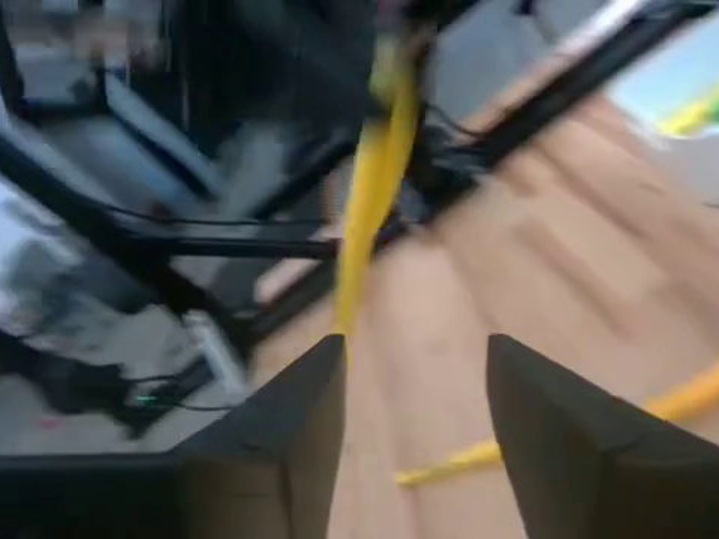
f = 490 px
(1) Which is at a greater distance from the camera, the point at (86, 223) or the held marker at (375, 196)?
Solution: point at (86, 223)
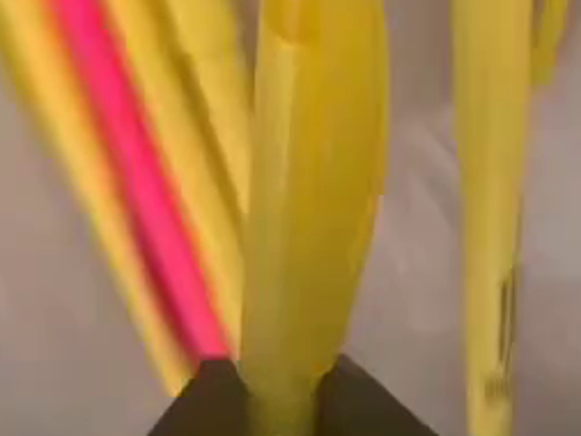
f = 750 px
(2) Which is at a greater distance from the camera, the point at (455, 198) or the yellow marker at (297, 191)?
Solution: point at (455, 198)
